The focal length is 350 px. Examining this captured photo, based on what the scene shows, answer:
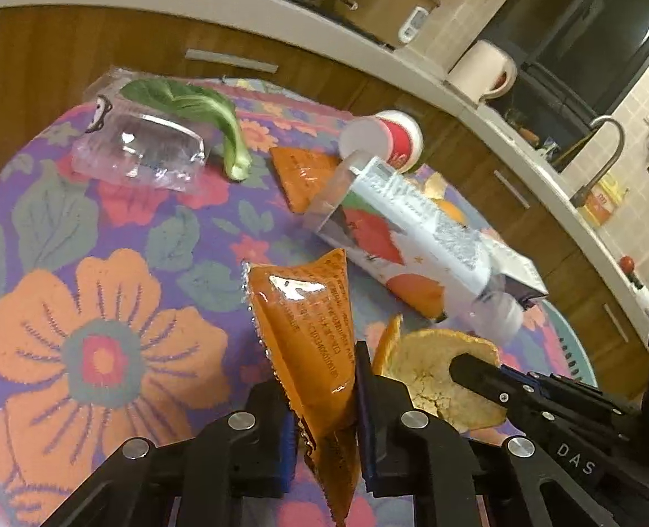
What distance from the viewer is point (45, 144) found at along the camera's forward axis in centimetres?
16.9

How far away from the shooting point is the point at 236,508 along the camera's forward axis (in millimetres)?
55

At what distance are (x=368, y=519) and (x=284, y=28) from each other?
492 millimetres

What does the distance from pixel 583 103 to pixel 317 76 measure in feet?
4.36

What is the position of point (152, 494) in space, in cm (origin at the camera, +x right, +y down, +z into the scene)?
(-3.8, 5.0, 5.6)

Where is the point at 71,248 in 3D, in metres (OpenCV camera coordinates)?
(-0.130, -0.008, 0.143)

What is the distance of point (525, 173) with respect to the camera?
2.667 ft

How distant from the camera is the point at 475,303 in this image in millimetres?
223

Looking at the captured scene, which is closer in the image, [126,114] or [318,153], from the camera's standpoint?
[126,114]

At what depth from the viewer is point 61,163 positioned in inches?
6.65

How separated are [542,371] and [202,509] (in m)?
0.36

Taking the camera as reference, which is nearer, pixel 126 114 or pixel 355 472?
pixel 355 472

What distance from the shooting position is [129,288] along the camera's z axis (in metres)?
0.15

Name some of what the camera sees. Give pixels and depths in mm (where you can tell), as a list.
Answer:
- orange snack wrapper (308, 330): 91 mm
- desk (49, 246): 136 mm
- clear bag (139, 153)
- green leaf (201, 114): 212 mm

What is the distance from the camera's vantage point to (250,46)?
0.38 metres

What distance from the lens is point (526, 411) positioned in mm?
127

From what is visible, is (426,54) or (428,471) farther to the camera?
(426,54)

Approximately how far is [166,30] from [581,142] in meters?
1.51
